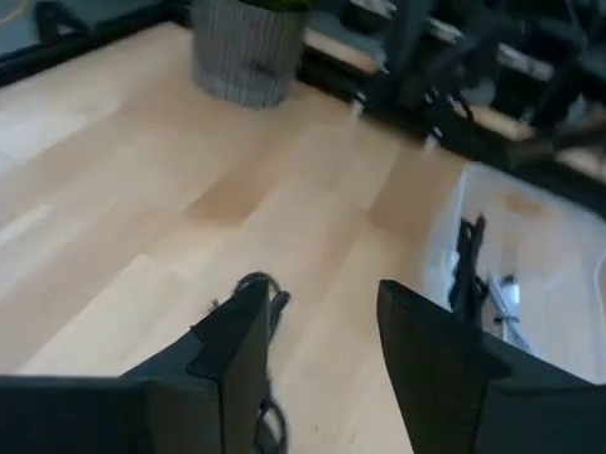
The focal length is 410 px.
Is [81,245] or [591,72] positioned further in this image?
[591,72]

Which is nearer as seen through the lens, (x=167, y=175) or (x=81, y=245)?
(x=81, y=245)

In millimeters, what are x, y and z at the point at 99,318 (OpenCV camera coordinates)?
(-140, 63, 272)

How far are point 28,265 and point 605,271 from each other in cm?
56.3

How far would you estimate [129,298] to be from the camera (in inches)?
11.35

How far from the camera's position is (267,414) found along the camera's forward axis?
0.260 metres

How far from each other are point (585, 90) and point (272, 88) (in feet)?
2.157

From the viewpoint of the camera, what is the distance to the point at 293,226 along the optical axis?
38.2cm

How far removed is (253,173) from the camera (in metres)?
0.418

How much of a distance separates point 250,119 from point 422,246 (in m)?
0.244

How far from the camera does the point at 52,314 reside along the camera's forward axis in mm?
264

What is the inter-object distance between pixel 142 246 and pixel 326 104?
0.339 meters

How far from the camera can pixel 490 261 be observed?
41.6cm

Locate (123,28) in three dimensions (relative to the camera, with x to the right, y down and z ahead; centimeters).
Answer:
(-24.1, -26.6, 53.4)

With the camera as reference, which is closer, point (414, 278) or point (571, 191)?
point (414, 278)

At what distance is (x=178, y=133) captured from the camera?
0.431 m

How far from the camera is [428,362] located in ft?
0.246

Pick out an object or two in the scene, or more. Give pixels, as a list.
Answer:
- cable (279, 310)
